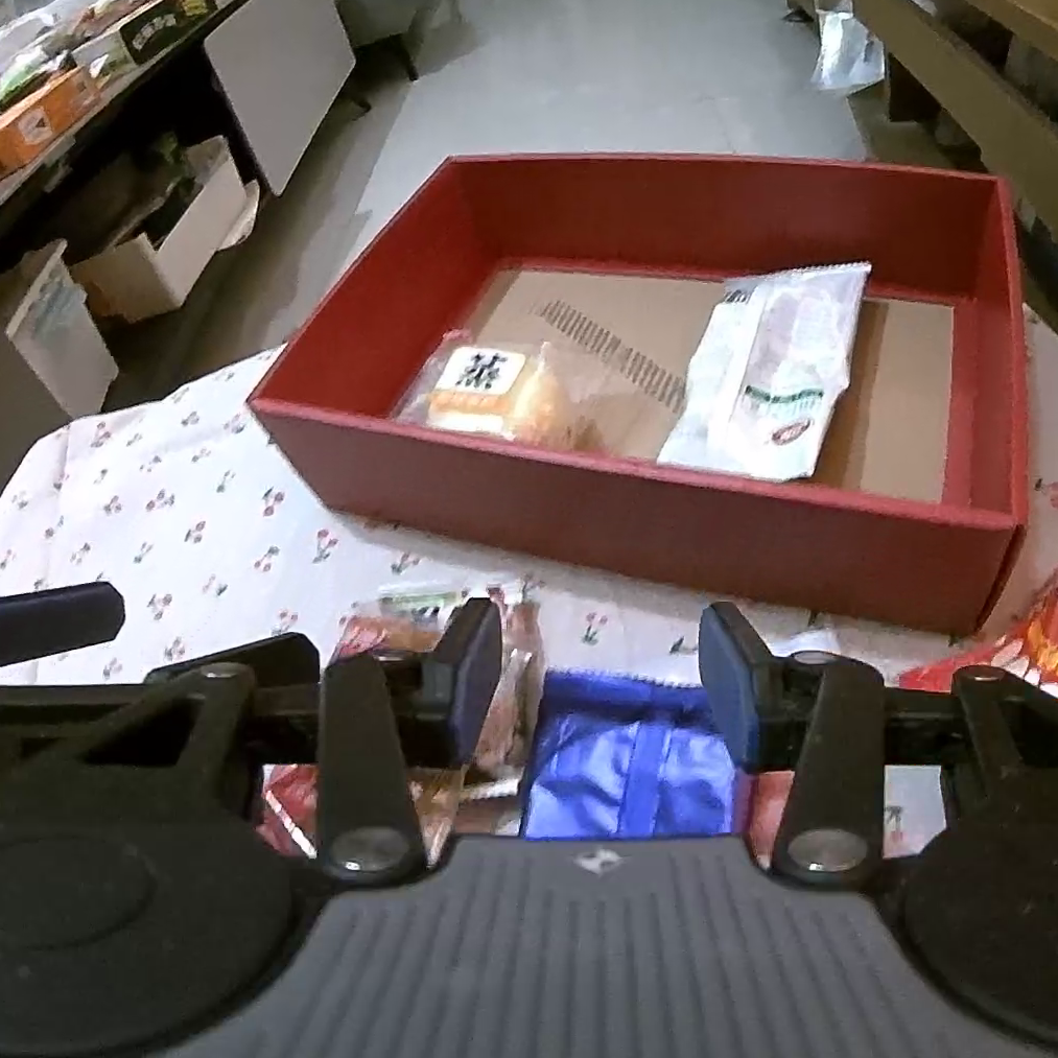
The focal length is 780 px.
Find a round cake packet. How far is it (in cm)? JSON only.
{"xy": [496, 393], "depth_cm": 30.4}
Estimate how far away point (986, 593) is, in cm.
22.0
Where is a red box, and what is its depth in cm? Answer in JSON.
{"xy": [643, 529], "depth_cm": 25.6}
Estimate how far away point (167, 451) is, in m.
0.39
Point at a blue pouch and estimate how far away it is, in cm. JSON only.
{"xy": [643, 769], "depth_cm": 21.8}
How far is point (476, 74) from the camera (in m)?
1.50
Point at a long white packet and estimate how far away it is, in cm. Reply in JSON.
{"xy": [784, 381], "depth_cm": 30.3}
